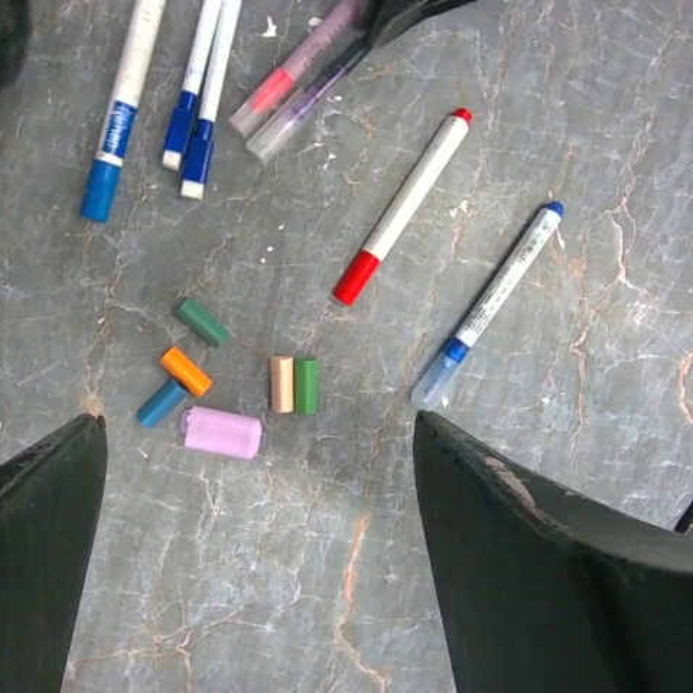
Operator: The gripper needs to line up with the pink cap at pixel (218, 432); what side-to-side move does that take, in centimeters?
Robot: Left by 2.3 cm.
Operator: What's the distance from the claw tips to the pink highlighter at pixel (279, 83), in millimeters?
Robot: ~240 mm.
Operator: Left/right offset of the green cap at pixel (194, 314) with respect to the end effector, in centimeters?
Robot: Left by 3.6 cm.
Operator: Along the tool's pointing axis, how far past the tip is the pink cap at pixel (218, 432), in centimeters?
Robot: ~10.0 cm.
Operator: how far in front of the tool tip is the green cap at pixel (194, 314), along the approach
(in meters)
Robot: ~0.151 m.
